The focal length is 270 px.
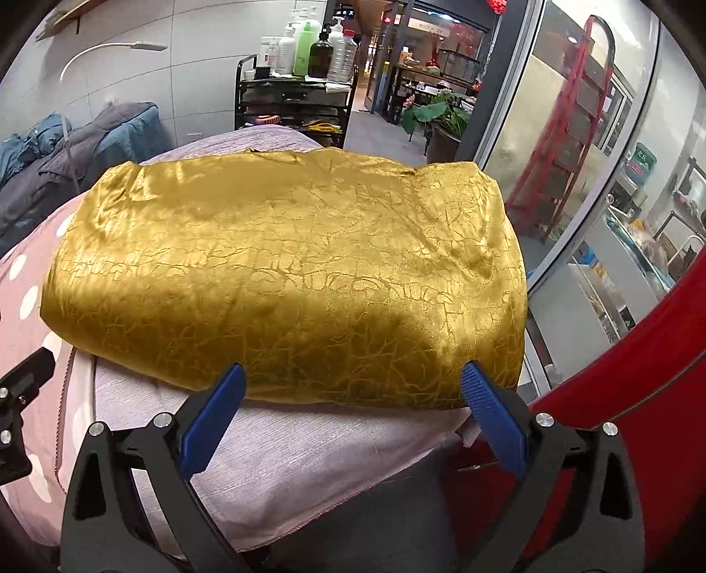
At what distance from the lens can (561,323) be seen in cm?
92.4

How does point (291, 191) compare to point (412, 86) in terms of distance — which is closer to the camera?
point (291, 191)

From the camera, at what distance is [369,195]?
0.708 ft

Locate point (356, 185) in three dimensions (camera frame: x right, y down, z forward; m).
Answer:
(0.004, -0.084, 0.220)

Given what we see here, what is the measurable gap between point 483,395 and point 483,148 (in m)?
1.490

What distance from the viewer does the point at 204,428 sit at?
0.226 feet

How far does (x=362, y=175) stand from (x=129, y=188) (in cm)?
25.1

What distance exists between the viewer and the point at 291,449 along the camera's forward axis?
0.172 metres

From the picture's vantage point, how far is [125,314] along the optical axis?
138 millimetres

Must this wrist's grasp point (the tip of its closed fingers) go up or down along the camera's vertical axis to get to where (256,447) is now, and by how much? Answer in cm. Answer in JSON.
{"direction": "down", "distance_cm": 8.6}

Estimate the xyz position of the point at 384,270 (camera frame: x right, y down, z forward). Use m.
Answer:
(0.021, -0.010, 0.176)

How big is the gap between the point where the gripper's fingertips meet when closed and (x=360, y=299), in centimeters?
4.4

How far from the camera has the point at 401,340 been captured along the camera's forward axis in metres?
0.163

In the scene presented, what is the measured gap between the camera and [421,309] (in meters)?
0.172

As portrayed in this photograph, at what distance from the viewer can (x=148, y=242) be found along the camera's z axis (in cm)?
15.9

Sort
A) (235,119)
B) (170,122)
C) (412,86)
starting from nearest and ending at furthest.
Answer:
(235,119), (170,122), (412,86)

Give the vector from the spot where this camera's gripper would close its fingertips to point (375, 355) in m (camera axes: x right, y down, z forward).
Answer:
(0.013, 0.006, 0.033)

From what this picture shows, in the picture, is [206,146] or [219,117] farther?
[219,117]

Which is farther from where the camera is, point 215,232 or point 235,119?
point 235,119

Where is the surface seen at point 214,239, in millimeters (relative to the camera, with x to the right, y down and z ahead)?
(-94, -31, 166)

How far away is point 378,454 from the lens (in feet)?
0.654

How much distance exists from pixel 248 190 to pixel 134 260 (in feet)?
0.350

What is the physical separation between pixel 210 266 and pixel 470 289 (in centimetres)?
18.6

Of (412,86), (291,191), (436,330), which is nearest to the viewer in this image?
(436,330)

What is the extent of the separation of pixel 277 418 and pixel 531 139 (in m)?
1.646

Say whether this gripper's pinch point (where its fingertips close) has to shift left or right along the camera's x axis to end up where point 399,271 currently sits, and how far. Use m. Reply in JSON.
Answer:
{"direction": "right", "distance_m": 0.031}

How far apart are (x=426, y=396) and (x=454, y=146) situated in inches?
72.92
